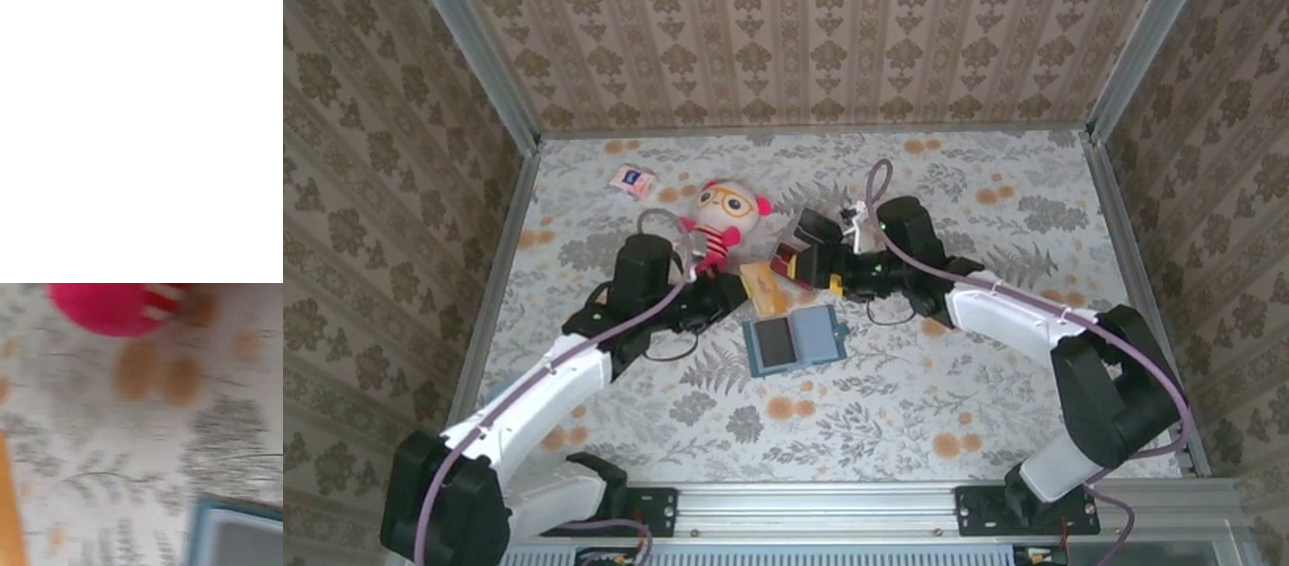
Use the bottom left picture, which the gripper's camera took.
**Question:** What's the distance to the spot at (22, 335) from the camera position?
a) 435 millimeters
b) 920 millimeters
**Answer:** a

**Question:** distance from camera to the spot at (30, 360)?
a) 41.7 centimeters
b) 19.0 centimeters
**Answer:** a

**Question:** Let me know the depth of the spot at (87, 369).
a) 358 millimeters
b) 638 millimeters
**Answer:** a

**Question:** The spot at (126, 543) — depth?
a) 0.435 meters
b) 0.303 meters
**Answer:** b

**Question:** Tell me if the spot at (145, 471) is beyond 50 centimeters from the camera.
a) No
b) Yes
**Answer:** a

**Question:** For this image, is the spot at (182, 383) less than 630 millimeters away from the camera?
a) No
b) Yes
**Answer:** b

